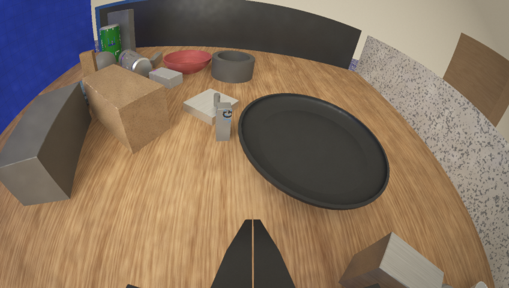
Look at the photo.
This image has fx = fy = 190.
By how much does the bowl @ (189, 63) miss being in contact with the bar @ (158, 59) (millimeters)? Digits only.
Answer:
33
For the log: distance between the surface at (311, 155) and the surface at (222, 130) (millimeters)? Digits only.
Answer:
130
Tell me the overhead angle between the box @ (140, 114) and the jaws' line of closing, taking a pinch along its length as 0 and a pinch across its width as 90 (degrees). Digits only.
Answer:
30
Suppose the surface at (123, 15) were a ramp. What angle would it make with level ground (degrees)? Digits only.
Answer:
90
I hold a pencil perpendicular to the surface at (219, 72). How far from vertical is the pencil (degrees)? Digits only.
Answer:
90
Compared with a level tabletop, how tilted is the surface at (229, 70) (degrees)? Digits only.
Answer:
90
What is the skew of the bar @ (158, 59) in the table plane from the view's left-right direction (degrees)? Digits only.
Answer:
82
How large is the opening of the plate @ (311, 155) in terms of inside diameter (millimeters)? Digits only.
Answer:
241
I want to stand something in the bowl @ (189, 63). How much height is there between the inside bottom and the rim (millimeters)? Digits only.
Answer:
30
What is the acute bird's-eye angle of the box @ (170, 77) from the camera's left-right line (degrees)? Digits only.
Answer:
26
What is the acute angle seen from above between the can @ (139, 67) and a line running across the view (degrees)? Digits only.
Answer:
39
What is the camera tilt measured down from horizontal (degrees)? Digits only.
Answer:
42
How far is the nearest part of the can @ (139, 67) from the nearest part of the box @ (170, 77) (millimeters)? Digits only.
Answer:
20
